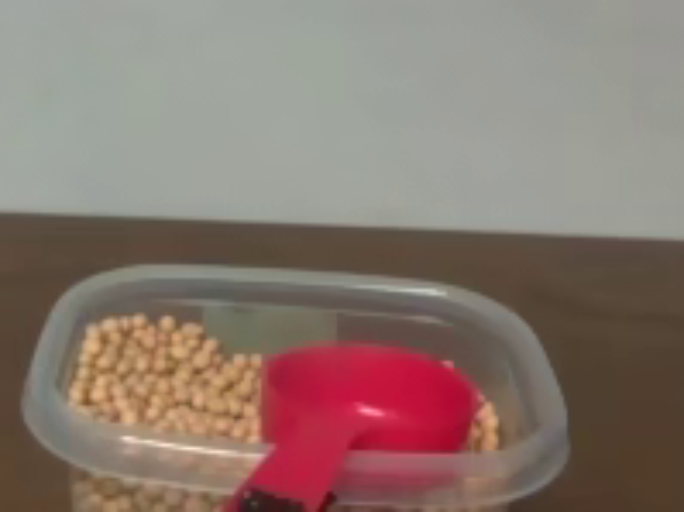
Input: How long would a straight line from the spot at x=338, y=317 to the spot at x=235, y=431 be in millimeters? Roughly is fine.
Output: 69 millimetres
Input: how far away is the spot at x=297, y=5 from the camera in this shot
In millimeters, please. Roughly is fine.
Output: 581 millimetres
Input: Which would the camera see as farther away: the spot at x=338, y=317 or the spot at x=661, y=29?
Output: the spot at x=661, y=29
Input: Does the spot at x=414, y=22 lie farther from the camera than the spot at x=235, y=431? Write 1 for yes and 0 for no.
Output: 1
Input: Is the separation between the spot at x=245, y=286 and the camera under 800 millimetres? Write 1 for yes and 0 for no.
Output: 1
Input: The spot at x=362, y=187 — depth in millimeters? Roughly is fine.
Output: 626 millimetres
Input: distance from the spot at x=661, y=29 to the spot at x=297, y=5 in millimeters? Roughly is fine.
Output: 181 millimetres
